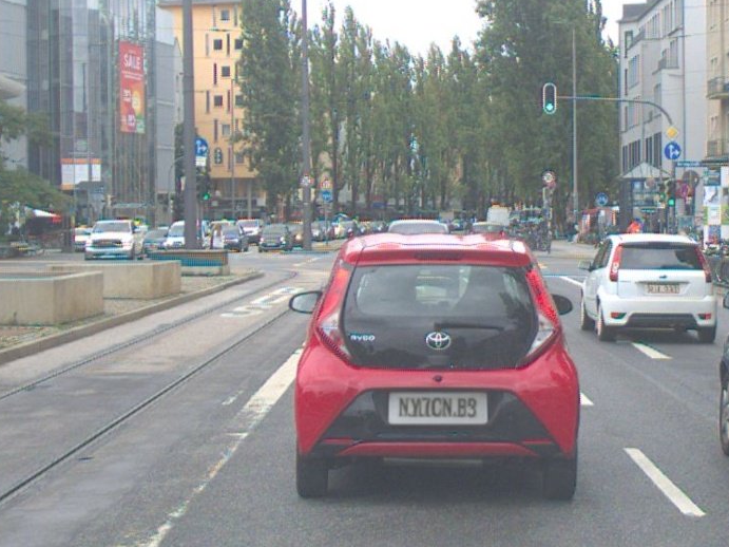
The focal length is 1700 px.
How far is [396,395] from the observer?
29.8ft

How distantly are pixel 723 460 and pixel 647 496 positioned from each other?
171cm

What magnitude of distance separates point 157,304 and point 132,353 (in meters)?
10.5

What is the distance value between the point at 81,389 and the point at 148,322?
11660 mm

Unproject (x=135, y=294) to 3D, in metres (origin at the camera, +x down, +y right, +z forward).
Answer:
(0.37, -4.37, 32.90)

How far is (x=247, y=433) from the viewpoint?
497 inches

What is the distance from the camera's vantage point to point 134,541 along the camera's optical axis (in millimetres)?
8335

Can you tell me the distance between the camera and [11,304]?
24300 millimetres

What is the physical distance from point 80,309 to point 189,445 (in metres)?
14.1

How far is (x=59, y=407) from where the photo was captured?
14.6 meters

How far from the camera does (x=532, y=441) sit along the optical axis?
9.05 m

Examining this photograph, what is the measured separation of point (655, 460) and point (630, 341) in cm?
1234

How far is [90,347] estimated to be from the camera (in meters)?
21.9

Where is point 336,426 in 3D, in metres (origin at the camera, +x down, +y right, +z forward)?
(0.76, -0.15, 9.00)

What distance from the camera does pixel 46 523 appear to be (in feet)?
28.8

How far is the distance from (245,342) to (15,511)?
1354 centimetres

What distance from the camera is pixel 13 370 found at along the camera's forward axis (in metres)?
18.7

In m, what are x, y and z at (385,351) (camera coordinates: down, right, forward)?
(0.40, 0.12, 9.10)
